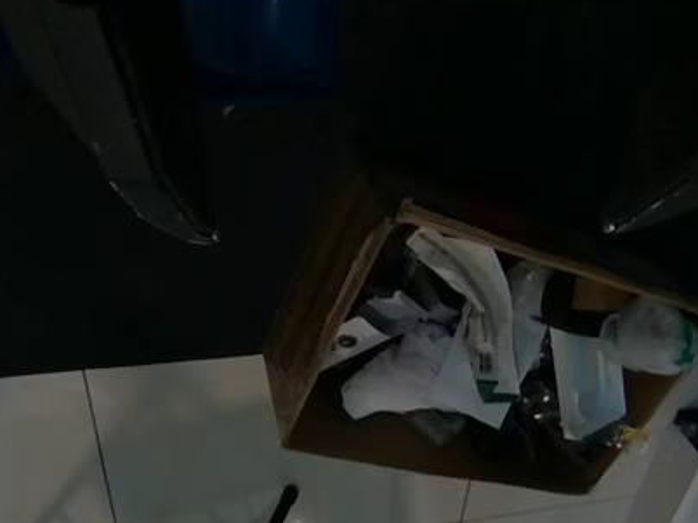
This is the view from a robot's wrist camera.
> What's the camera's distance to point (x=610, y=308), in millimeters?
715 mm
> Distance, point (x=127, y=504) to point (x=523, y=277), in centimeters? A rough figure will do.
60 cm
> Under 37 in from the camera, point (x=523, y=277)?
yep
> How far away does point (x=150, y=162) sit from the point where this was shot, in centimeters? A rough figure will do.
8 cm
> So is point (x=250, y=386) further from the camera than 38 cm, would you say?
yep
